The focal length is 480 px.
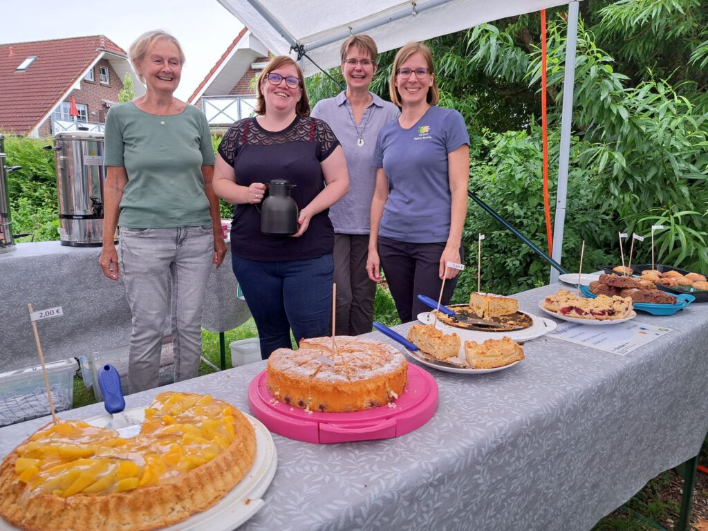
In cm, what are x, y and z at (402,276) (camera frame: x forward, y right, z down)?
(228, 23, 5)

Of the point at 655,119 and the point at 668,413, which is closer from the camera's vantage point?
the point at 668,413

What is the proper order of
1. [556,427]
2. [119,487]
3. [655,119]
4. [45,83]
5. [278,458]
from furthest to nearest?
[45,83], [655,119], [556,427], [278,458], [119,487]

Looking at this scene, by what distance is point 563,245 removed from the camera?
4.11 metres

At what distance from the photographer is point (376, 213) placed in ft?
7.68

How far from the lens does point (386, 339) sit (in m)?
1.54

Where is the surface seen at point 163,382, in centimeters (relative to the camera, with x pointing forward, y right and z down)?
(330, -131, 80)

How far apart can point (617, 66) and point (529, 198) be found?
2848 mm

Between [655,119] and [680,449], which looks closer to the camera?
[680,449]

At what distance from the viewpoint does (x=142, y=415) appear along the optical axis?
3.18 feet

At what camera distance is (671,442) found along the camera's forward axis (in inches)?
67.6

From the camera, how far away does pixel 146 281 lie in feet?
7.03

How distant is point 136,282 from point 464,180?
152 centimetres

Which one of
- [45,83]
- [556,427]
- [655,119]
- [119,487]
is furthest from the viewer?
[45,83]

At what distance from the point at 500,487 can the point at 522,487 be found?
93 millimetres

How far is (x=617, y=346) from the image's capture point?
1515 mm

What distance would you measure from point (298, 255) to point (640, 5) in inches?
181

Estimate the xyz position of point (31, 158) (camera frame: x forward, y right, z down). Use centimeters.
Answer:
(723, -485, -160)

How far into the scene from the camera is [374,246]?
2.38 metres

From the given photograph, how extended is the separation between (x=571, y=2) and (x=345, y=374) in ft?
8.38

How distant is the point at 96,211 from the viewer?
270 centimetres

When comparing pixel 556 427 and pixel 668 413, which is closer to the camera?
pixel 556 427

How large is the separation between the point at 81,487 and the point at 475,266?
16.0 ft
